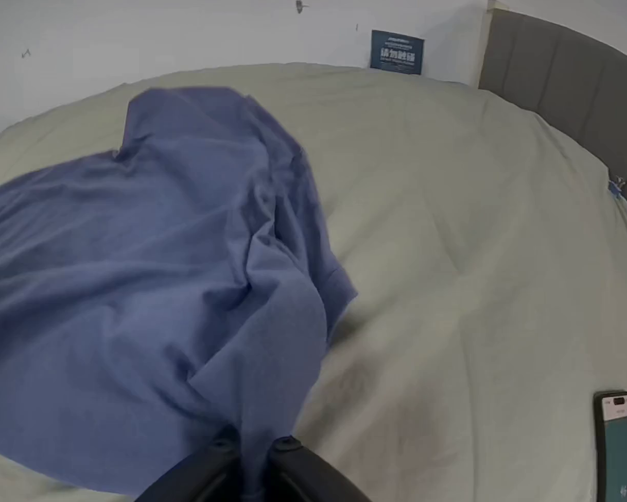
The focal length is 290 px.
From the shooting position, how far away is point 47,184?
0.830 ft

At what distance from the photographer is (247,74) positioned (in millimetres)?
604

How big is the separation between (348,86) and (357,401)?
1.807 ft

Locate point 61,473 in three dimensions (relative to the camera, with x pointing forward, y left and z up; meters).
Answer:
(0.079, 0.128, -0.112)

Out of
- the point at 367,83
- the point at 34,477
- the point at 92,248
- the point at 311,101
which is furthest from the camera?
the point at 367,83

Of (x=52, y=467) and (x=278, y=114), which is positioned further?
(x=278, y=114)

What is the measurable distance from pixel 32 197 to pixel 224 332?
324 millimetres

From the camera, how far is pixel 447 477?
11.0 centimetres

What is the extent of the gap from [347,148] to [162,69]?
0.84m

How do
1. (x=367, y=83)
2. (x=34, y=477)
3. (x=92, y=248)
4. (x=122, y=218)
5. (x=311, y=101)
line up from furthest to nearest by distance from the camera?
(x=367, y=83)
(x=311, y=101)
(x=122, y=218)
(x=92, y=248)
(x=34, y=477)

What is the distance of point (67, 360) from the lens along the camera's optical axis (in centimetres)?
12.1

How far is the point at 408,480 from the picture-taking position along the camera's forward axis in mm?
109

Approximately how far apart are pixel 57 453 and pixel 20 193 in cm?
35.1

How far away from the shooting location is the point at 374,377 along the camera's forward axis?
0.14 m

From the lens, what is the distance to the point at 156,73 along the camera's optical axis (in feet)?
2.52

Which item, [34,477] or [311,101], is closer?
[34,477]

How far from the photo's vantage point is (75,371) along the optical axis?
118mm

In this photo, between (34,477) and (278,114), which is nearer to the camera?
(34,477)

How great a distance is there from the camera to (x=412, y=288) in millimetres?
187

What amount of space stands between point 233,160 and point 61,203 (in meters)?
0.20

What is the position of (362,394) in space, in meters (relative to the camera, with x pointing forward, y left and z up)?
(0.138, -0.028, -0.072)

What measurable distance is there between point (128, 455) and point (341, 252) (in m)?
0.18

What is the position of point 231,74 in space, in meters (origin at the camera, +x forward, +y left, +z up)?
(0.617, 0.171, 0.435)
